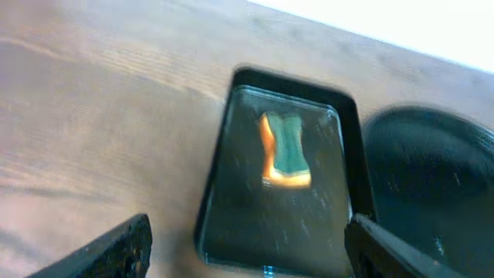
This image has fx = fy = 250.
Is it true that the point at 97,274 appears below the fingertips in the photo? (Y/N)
Y
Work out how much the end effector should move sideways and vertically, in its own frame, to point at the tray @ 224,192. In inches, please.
1.1 inches left; 4.3 inches down
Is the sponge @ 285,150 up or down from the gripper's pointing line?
down
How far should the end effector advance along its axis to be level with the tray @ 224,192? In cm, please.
16.0 centimetres
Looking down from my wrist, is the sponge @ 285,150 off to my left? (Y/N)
N
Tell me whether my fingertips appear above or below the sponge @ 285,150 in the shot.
below
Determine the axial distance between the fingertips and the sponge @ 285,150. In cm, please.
19.4 centimetres
